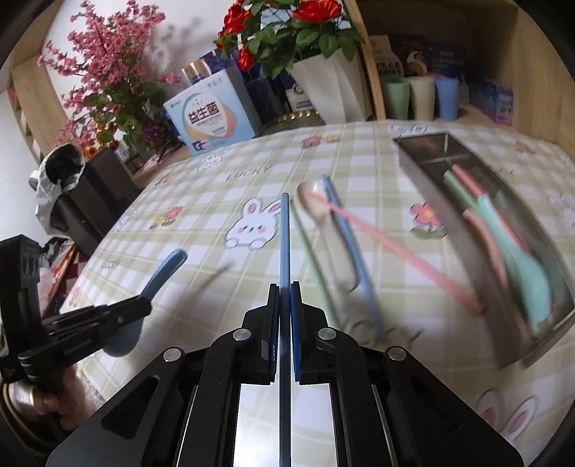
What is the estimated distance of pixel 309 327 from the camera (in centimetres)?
8.5

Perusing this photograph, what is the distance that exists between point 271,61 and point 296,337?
486mm

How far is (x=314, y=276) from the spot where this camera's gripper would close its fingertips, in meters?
0.072

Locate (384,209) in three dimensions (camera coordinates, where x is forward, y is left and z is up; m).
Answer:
(0.222, -0.109, 0.032)

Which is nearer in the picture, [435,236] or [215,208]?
[435,236]

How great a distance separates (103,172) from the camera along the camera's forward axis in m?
0.607

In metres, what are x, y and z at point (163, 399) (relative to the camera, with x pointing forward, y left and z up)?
(0.043, 0.033, -0.045)

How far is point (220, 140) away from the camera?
0.641m

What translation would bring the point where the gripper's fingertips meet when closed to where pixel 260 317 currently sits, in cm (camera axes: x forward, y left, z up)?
(-3.8, 1.1, 0.3)

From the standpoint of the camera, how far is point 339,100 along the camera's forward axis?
1.306 ft

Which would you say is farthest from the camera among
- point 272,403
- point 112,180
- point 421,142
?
point 112,180

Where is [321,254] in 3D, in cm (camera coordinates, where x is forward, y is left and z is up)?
(21.0, -3.7, -1.5)

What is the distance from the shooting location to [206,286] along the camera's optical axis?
0.754 ft

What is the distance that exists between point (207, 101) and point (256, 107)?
0.559 ft

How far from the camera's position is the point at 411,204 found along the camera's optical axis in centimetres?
21.3

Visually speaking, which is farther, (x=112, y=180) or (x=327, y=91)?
(x=112, y=180)

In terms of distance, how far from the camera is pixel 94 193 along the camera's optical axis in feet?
1.908

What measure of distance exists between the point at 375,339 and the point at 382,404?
0.095 m

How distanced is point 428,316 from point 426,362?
3.6cm

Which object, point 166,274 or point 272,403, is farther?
point 166,274

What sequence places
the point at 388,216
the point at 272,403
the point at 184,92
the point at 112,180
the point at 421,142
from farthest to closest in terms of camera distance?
the point at 112,180
the point at 184,92
the point at 421,142
the point at 388,216
the point at 272,403

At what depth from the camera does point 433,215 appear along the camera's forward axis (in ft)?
0.633

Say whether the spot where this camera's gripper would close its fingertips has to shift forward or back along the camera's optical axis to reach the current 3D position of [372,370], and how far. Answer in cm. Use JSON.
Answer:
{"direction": "back", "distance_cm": 6.6}

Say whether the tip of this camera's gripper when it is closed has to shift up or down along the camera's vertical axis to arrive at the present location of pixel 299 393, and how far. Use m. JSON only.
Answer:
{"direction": "down", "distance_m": 0.074}

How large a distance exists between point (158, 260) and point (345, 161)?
1.050ft

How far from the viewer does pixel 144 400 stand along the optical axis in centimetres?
4.5

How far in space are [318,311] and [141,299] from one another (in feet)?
0.568
